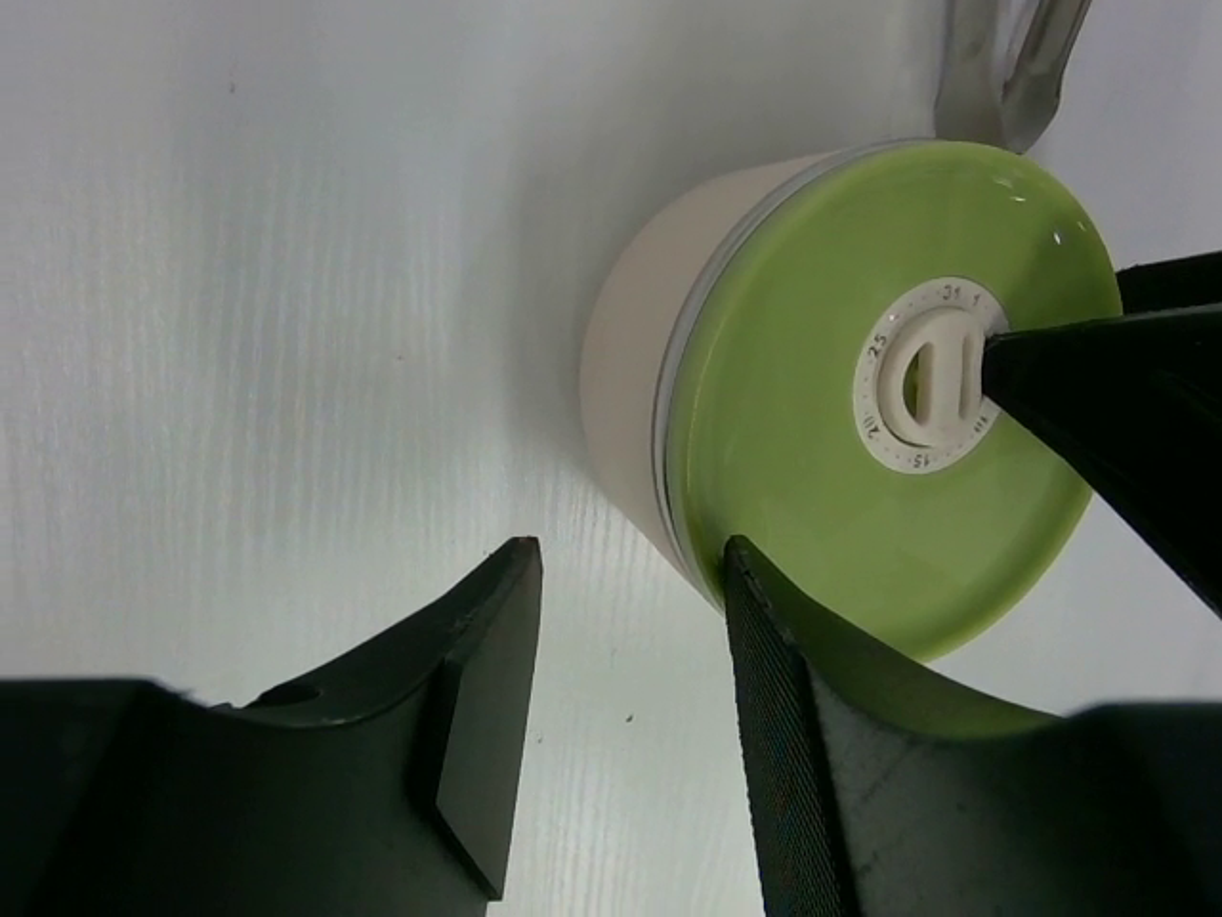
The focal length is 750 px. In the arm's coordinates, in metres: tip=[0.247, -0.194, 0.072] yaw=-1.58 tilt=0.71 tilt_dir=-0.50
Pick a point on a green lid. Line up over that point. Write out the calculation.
Green lid: pixel (919, 554)
Going straight down, the gripper lands at: (543, 477)
Gap right in the picture: about 0.068 m
Gap up in the picture: about -0.007 m
Picture right, in the arm's axes = (cos(yaw), sin(yaw)) = (cos(-1.58), sin(-1.58)) = (-0.009, -1.000)
Picture up, in the arm's axes = (-sin(yaw), cos(yaw)) = (1.000, -0.009)
Move = gap right * picture right + gap up * picture up = 0.068 * (-0.009, -1.000) + (-0.007) * (1.000, -0.009) = (-0.008, -0.068) m
Target = tip + move = (0.247, -0.194) + (-0.008, -0.068) = (0.239, -0.262) m
Distance to move = sqrt((-0.008)^2 + (-0.068)^2) = 0.068 m
Lined up already (within 0.02 m)? 0.068 >= 0.02, so no
